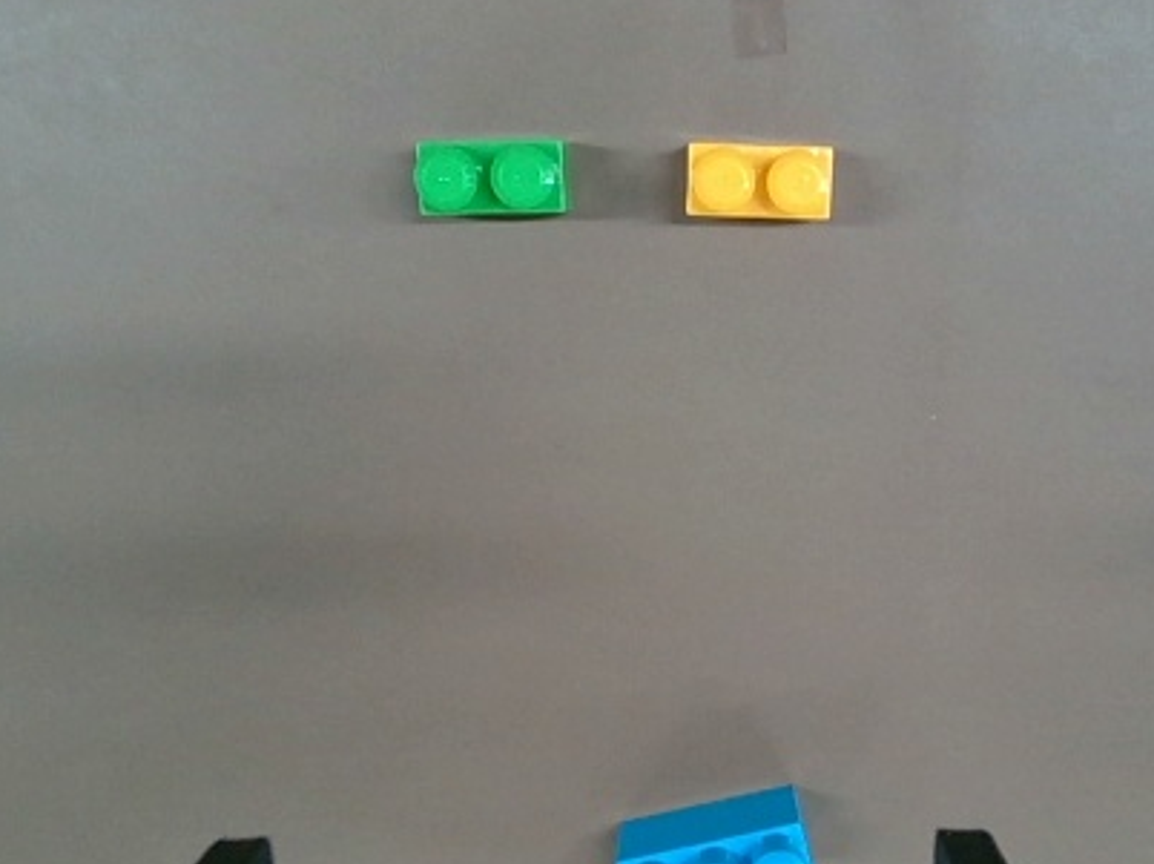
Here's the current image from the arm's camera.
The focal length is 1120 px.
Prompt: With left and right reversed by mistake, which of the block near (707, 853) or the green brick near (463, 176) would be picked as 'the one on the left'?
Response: the block

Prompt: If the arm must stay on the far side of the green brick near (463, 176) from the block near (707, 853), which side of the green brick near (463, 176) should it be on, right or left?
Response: left

